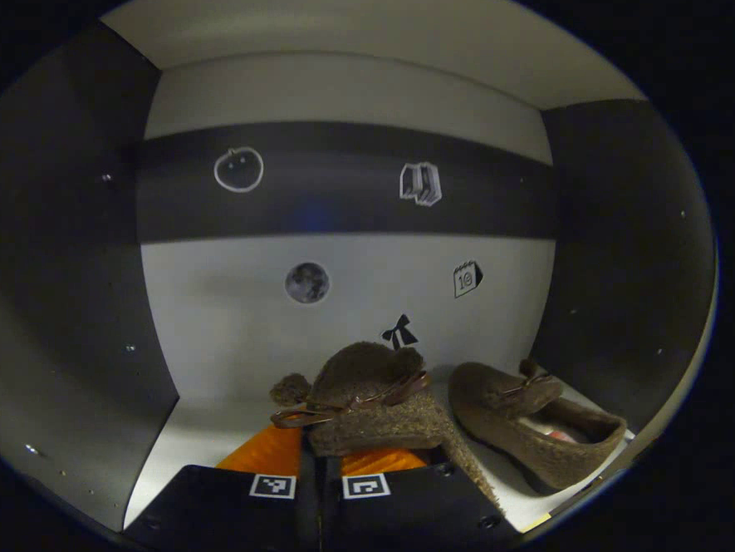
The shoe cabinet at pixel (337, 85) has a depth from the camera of 0.19 metres.
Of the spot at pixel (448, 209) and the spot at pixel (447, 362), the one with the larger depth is the spot at pixel (447, 362).
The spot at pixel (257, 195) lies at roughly 0.20 metres from the camera.
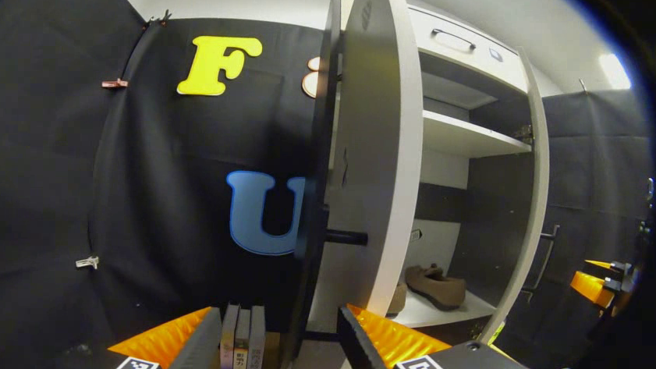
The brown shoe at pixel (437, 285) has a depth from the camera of 0.51 metres.
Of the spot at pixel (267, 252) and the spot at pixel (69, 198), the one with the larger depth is the spot at pixel (267, 252).
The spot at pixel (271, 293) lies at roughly 0.97 metres from the camera.
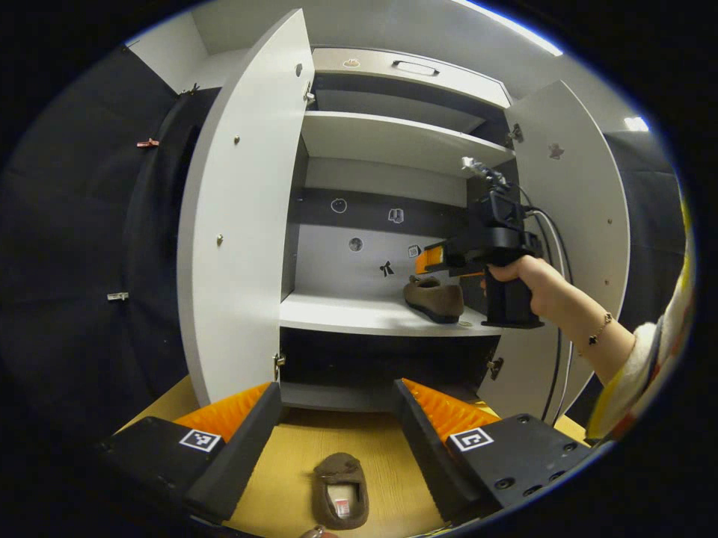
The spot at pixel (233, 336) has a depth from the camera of 0.21 metres.
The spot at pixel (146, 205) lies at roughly 0.65 metres from the camera.
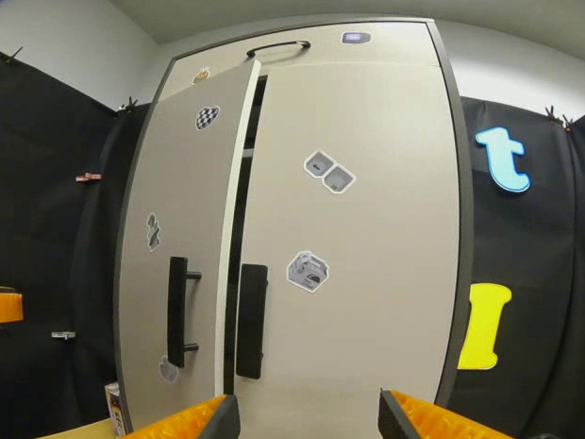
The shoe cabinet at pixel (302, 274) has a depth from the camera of 0.33 metres.
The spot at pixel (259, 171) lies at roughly 0.38 metres from the camera.
